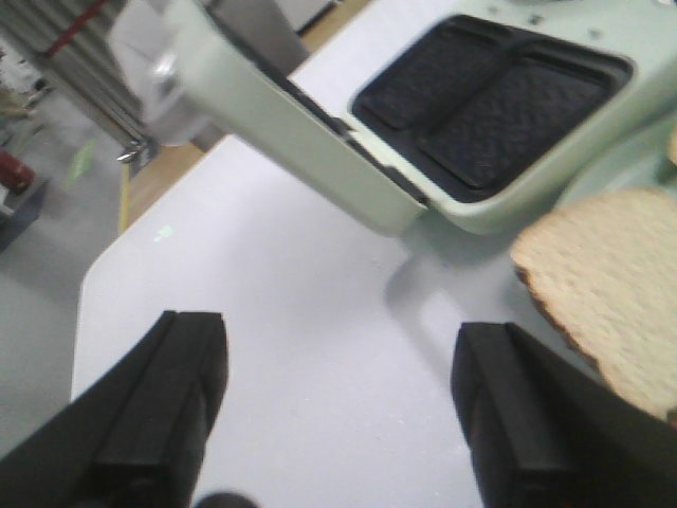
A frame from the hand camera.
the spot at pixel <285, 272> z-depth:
518 mm
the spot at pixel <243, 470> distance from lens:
399 mm
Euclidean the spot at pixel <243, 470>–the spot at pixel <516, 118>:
329 mm
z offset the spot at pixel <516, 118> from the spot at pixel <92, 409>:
286 mm
